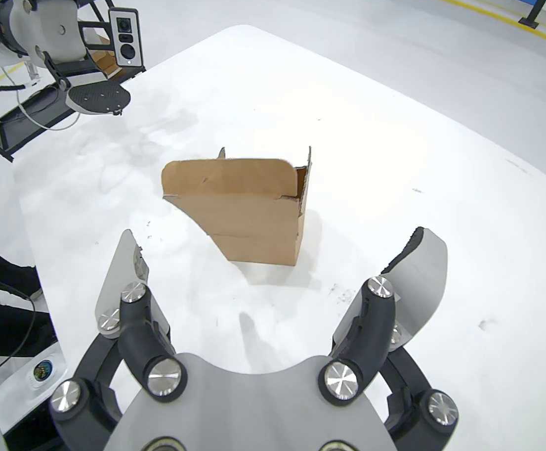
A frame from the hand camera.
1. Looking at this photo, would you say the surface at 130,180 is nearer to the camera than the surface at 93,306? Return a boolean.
false
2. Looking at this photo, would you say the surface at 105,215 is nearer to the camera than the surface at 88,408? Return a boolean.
false
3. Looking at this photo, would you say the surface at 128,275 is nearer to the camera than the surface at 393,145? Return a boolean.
true
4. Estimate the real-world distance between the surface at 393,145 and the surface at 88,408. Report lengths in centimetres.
39.0
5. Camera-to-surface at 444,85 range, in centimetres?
129.6
